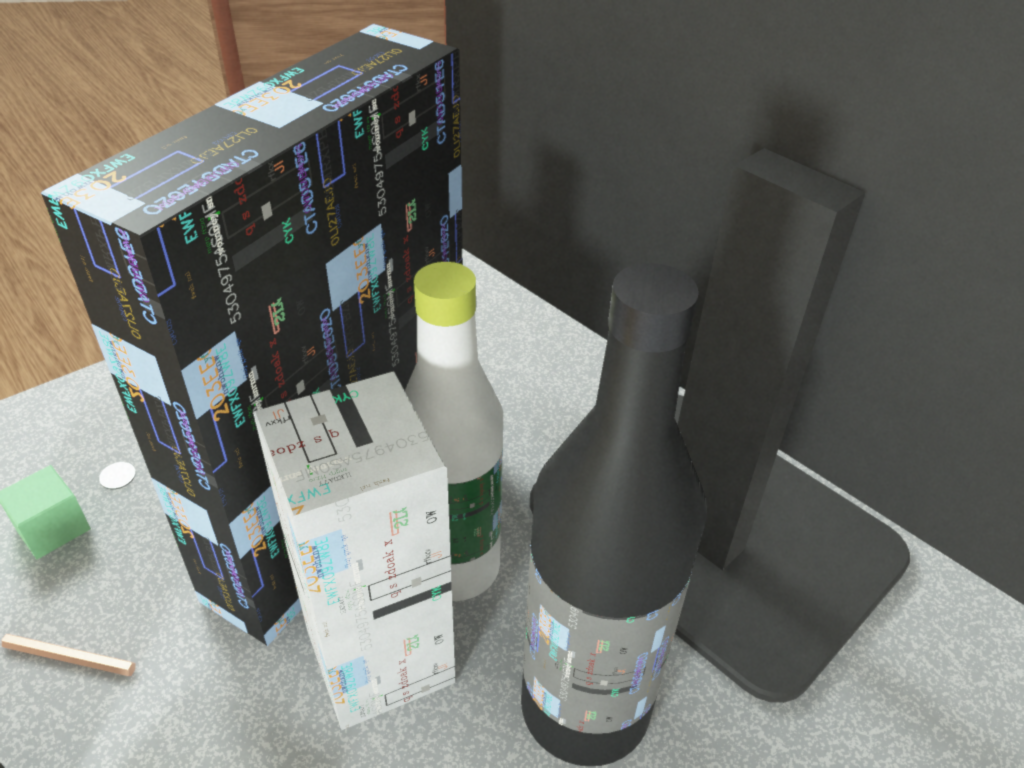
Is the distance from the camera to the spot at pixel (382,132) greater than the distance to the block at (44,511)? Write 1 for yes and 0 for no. 0
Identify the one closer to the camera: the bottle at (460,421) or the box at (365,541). box
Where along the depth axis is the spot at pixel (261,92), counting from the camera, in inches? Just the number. 16.8
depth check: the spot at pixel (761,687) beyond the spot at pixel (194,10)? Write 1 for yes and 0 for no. 0
